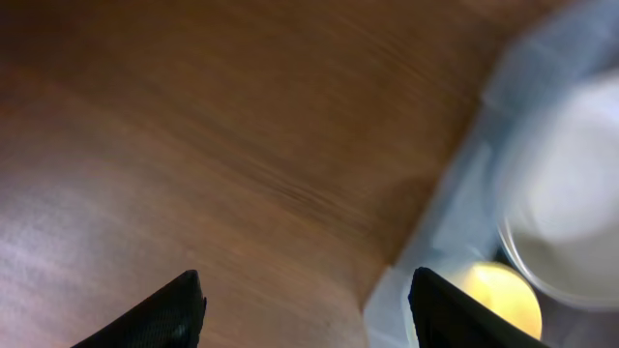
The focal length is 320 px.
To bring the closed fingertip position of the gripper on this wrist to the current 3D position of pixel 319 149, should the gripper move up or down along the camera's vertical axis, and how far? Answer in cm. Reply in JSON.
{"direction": "up", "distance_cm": 6.1}

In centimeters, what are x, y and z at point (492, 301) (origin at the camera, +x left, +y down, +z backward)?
(-19.6, 13.6, -33.4)

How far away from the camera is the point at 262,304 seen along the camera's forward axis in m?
0.342

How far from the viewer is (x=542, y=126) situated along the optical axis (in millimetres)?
343

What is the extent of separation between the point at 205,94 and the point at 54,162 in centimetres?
16.9

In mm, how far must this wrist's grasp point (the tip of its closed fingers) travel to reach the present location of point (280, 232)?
245

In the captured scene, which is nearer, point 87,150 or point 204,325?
point 87,150

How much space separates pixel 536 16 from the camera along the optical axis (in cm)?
33.3

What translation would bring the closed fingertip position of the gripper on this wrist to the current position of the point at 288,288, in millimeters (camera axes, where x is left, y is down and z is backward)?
(23, 90, -247)

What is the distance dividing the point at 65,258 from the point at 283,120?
271 mm

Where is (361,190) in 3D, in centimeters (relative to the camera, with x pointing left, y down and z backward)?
(-5.4, 1.7, -33.8)

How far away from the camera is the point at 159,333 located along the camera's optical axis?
69 millimetres

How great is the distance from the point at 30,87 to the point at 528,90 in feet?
1.700

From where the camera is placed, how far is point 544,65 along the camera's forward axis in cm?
33.8

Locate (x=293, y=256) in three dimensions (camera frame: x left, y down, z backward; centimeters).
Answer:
(1.8, 8.8, -34.0)

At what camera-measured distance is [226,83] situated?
320 millimetres

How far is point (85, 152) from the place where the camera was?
12.53 inches

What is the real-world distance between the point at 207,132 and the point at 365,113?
16.5cm

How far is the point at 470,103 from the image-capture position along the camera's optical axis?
337 millimetres

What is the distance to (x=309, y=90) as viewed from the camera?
326 millimetres

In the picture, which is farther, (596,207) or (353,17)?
(596,207)

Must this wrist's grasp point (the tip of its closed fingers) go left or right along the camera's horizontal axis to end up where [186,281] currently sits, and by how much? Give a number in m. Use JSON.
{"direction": "left", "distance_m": 0.033}

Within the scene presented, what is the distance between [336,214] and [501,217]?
0.608 ft

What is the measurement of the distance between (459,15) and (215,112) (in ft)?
0.904
